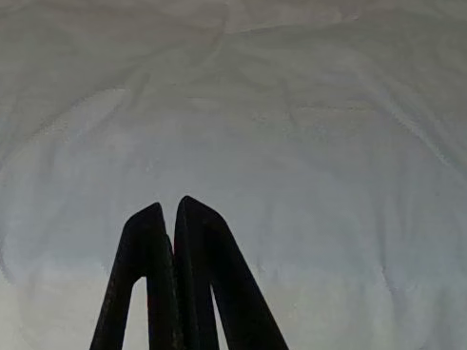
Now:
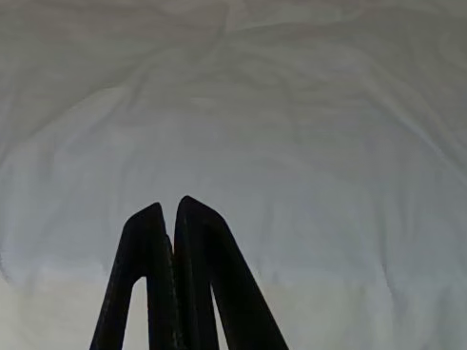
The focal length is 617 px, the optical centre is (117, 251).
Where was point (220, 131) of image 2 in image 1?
[220, 132]
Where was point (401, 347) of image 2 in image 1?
[400, 346]
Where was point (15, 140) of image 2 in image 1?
[17, 140]
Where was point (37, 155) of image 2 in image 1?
[38, 155]
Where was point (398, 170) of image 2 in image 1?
[397, 171]
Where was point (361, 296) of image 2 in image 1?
[361, 295]
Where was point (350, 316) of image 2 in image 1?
[349, 315]
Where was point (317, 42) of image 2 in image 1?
[316, 44]
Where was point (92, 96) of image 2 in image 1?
[93, 97]
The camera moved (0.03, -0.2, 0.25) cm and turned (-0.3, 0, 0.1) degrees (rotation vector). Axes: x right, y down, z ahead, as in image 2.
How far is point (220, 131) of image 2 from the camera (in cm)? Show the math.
In image 1: (220, 132)
Lens distortion: small
With the camera's turn undone = (220, 132) rotated by (0.3, 0, -0.1) degrees = (220, 128)
Shift in y = 128 - 131 = -3 px, too small to triangulate
Estimated depth: about 41.7 cm
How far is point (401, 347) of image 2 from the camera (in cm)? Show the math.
In image 1: (400, 346)
Lens distortion: small
With the camera's turn undone = (400, 346) rotated by (0.3, 0, -0.1) degrees = (400, 342)
Shift in y = 342 - 347 = -5 px, too small to triangulate
Estimated depth: about 38.0 cm
